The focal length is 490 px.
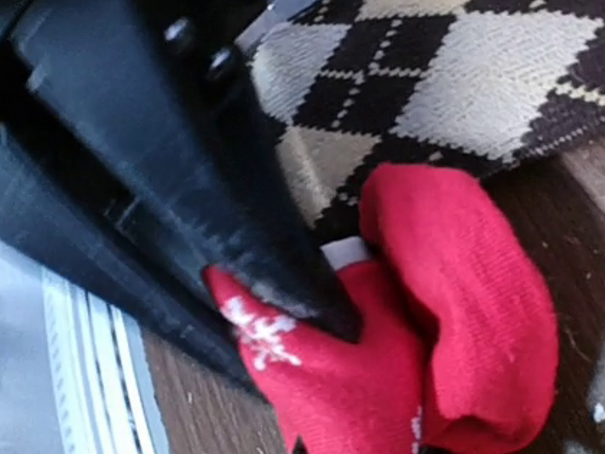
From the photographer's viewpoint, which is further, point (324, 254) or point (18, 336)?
point (18, 336)

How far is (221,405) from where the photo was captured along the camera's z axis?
0.162 m

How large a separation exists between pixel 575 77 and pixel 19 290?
1.575 ft

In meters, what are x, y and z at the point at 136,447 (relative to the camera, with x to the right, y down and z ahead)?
(-0.079, 0.103, 0.206)

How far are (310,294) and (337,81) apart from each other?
0.072 meters

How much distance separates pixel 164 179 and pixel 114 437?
203 mm

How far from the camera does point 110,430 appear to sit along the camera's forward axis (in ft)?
0.747

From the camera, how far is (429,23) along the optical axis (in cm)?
11.0

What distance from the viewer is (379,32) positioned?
0.401 ft

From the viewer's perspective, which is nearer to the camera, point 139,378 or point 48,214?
point 48,214

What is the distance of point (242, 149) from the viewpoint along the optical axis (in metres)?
0.089

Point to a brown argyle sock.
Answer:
[546,25]

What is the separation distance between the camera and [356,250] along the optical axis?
0.325ft

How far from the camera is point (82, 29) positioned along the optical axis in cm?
6.6

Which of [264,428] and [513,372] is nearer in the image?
[513,372]

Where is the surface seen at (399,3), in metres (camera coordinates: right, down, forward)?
(0.025, -0.059, 0.118)

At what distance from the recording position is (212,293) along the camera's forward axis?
0.084 meters
